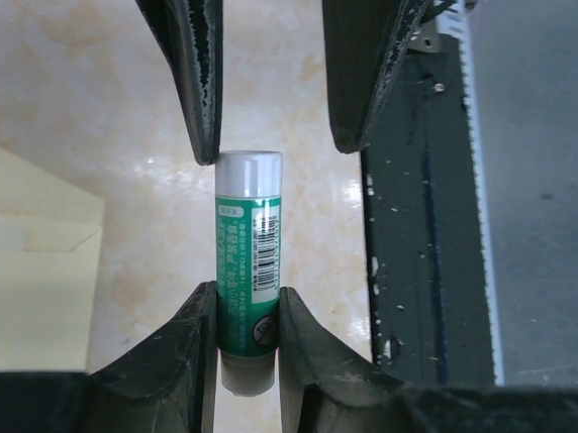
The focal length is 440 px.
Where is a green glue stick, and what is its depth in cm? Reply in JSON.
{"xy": [247, 169], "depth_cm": 12.0}
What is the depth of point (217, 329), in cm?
13.1
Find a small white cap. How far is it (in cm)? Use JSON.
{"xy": [247, 370], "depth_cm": 13.0}
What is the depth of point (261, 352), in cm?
13.0
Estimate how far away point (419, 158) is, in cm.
36.6
